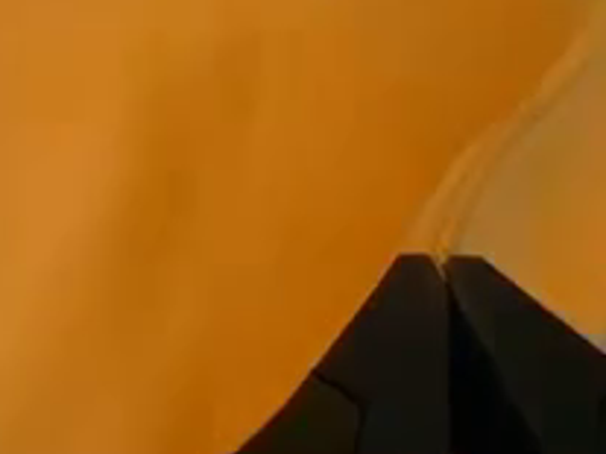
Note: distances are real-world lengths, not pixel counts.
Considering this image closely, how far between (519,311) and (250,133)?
183 mm

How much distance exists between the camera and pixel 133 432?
223mm

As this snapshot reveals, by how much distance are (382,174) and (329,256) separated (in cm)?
3.4

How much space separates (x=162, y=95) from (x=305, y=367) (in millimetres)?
81

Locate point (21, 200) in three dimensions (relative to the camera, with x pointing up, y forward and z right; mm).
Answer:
(7, 226, -65)

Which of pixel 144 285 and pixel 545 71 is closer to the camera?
pixel 144 285

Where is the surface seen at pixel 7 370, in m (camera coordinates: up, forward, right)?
(-0.031, 0.214, -0.064)

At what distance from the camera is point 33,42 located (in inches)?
9.48

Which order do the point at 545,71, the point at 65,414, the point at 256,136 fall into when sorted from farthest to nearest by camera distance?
the point at 545,71
the point at 256,136
the point at 65,414

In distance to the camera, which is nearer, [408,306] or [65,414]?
[408,306]

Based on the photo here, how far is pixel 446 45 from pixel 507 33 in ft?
0.102

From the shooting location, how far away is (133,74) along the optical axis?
0.251 metres

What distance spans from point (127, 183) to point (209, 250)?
0.088 ft

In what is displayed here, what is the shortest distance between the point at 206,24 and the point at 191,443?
0.115m

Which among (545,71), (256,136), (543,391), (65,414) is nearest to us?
(543,391)

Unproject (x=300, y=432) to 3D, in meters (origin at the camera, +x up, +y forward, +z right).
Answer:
(-0.014, 0.066, 0.000)

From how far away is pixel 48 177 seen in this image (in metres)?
0.232

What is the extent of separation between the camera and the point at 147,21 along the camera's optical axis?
259mm

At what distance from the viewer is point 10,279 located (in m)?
0.220

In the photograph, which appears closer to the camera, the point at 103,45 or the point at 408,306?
the point at 408,306

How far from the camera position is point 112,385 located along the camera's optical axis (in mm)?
224

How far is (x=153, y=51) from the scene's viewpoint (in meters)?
0.257

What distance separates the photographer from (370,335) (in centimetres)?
8.3
